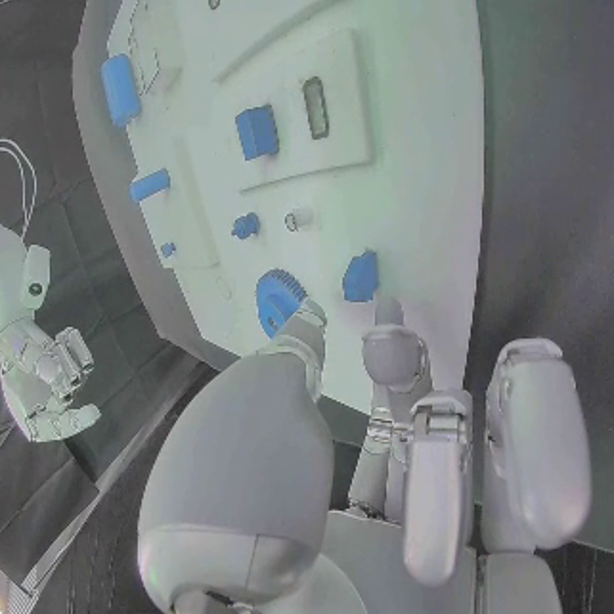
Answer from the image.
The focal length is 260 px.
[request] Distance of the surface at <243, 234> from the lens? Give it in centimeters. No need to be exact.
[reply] 20 centimeters.
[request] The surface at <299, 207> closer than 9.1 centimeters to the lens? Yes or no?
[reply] No.
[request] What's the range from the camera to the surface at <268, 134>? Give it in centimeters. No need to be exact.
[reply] 14 centimeters.
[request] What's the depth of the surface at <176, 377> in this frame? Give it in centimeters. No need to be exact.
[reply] 141 centimeters.
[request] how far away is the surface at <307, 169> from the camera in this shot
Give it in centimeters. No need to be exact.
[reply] 14 centimeters.
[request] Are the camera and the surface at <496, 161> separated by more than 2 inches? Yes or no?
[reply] Yes.
